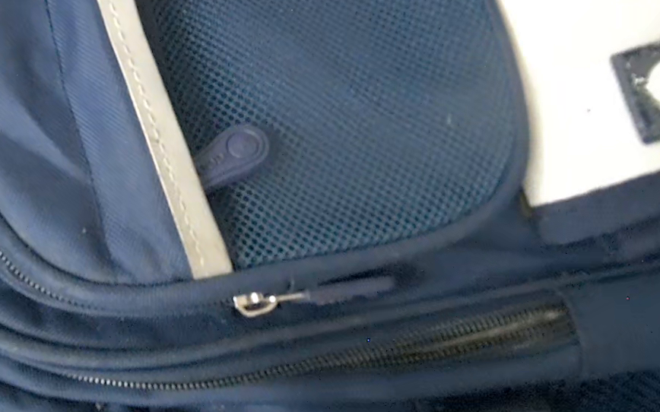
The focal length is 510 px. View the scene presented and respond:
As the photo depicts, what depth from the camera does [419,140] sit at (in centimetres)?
13.8

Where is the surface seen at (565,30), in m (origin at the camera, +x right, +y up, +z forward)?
(0.058, 0.043, 0.153)

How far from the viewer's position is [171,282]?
0.114 metres

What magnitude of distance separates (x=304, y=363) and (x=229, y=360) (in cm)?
2.0

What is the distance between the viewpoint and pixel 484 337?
0.146 metres

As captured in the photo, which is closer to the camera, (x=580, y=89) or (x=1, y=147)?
(x=1, y=147)

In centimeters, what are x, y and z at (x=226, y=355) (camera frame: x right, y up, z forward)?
(-2.8, -3.7, 13.2)

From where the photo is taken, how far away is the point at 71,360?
124 mm

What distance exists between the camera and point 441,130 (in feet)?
0.460

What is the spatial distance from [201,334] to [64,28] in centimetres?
8.6

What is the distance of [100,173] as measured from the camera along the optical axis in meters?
0.119

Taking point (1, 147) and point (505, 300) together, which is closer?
point (1, 147)

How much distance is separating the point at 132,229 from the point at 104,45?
45 millimetres

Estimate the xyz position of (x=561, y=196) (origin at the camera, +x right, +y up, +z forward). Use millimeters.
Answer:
(55, 2, 148)

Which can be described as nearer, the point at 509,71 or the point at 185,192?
the point at 185,192

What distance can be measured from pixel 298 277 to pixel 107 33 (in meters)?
0.074

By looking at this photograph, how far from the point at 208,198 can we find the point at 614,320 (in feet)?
0.338

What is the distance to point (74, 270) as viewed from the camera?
114mm

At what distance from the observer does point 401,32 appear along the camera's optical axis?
0.145m

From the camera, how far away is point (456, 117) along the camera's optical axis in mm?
142
